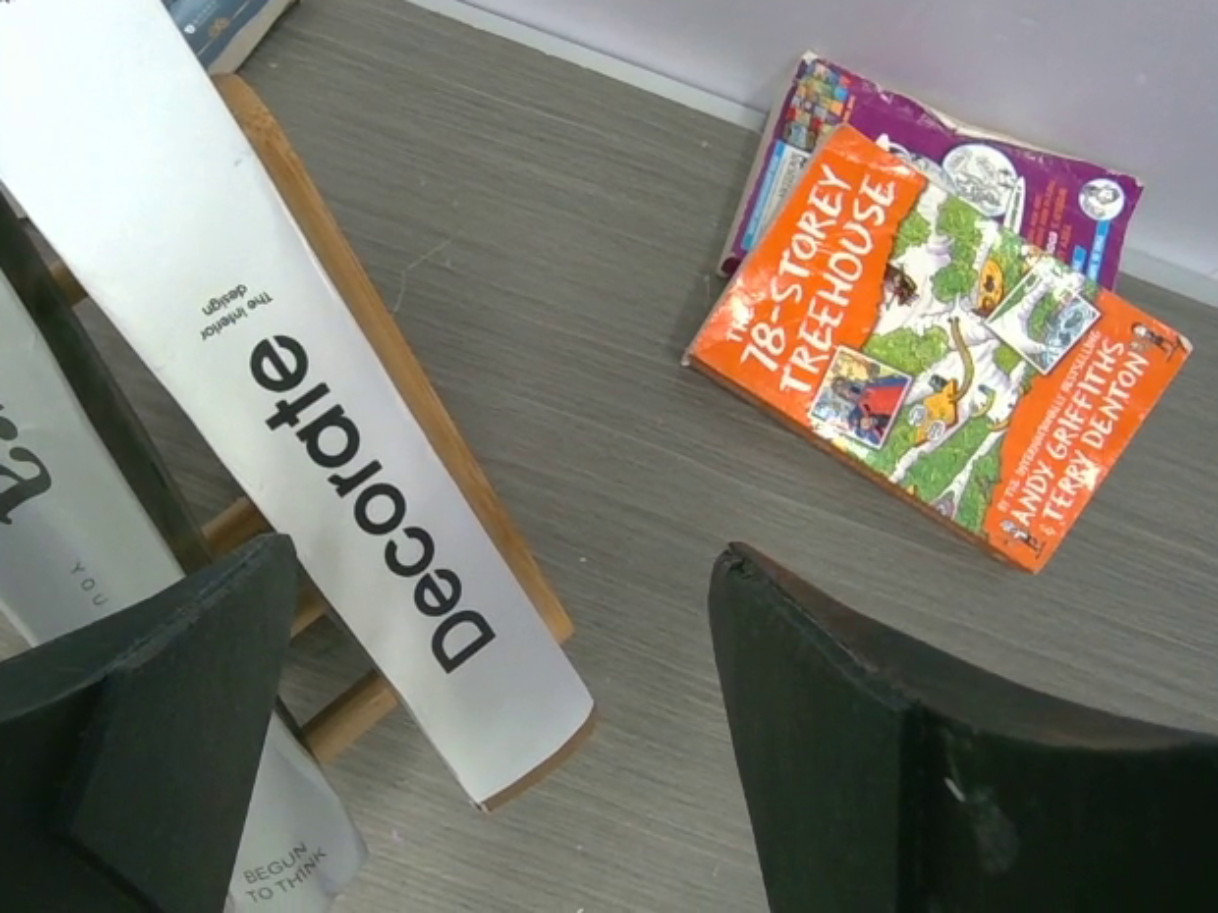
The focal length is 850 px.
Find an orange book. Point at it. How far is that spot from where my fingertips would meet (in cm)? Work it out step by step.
Where the fingertips would meet: at (496, 555), depth: about 14.9 cm
Orange book: at (926, 344), depth: about 40.3 cm
Ahead = object depth - fingertip depth = 40.3 - 14.9 = 25.4 cm
Right of the fingertips: about 19.9 cm
Down from the fingertips: about -6.9 cm
Straight-line distance = sqrt(ahead^2 + right^2 + down^2) = sqrt(25.4^2 + 19.9^2 + (-6.9)^2) = 33.0 cm
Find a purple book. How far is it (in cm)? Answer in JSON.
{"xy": [1053, 197], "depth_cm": 45.2}
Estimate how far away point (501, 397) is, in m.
0.426
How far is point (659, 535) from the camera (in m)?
0.413
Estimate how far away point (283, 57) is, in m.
0.467
